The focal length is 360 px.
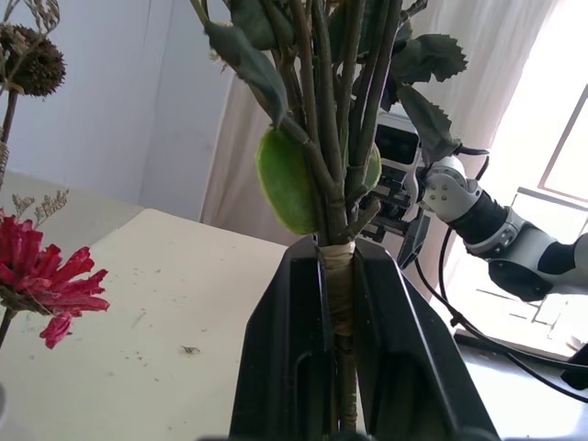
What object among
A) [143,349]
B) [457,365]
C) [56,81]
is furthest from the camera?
[143,349]

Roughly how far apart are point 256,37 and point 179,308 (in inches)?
16.60

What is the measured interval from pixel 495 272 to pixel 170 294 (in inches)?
15.29

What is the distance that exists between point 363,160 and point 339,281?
2.9cm

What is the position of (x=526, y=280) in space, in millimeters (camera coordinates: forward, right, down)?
(364, 236, 60)

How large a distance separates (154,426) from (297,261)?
0.280m

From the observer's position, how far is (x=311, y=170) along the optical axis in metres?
0.081

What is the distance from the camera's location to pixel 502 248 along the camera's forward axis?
1.230ft

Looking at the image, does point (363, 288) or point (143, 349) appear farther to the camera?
point (143, 349)

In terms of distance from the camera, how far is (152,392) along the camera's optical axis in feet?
1.042

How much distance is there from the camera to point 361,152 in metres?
0.084

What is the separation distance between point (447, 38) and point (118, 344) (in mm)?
383

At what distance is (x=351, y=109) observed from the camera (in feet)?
0.276

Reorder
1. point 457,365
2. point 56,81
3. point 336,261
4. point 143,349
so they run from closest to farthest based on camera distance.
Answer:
point 457,365, point 336,261, point 56,81, point 143,349

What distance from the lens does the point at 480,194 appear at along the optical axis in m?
0.366

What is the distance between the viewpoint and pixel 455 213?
37.6 centimetres

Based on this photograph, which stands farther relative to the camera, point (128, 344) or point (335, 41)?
point (128, 344)

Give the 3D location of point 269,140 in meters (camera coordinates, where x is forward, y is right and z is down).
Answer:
(0.080, -0.005, -0.018)

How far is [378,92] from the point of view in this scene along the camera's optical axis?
0.082 m

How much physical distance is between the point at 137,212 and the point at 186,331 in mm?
366

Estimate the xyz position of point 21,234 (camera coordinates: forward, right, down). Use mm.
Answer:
(125, -95, 4)

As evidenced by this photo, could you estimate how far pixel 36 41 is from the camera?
0.459 feet

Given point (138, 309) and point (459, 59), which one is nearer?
point (459, 59)
